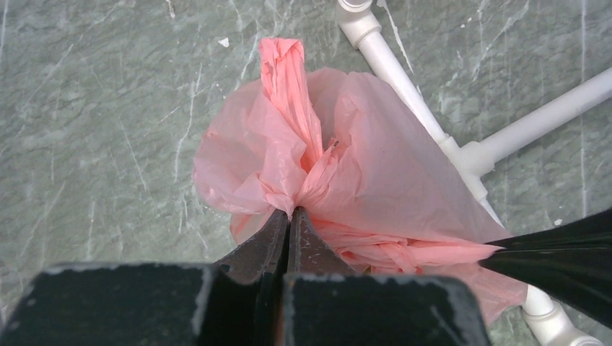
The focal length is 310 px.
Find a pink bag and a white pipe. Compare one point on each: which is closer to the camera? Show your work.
Pink bag: at (317, 143), depth ≈ 13.8 cm
White pipe: at (592, 93), depth ≈ 29.6 cm
Compare the depths: 13.8 < 29.6
Closer to the camera: pink bag
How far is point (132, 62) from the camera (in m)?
0.346
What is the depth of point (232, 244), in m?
0.328
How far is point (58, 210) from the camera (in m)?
0.338
